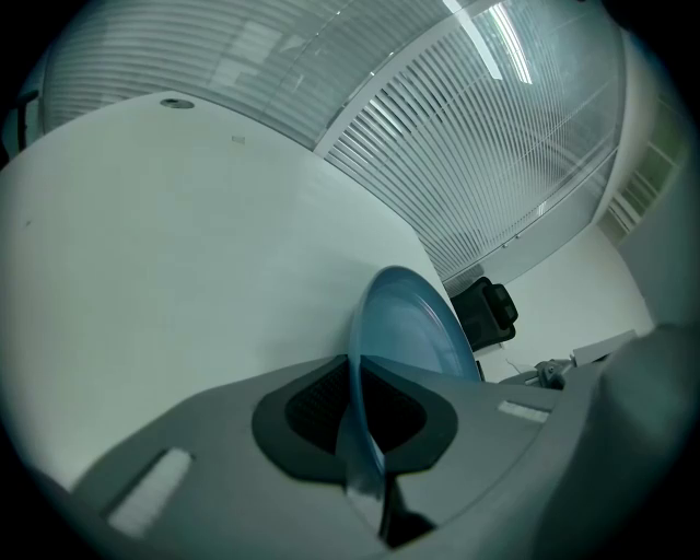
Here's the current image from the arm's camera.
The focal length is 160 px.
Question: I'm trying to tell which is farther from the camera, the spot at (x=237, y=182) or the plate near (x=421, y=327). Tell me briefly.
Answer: My answer is the plate near (x=421, y=327).

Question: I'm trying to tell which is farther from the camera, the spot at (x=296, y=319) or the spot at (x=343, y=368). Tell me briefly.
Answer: My answer is the spot at (x=296, y=319).

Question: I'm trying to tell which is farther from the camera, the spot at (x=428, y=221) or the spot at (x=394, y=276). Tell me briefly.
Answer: My answer is the spot at (x=428, y=221).

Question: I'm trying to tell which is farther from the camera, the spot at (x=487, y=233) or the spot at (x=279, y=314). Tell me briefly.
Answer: My answer is the spot at (x=487, y=233).

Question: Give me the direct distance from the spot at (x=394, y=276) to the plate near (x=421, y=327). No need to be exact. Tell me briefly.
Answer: I get 83 mm.

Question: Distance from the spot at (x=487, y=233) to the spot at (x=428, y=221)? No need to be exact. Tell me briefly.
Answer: approx 442 mm

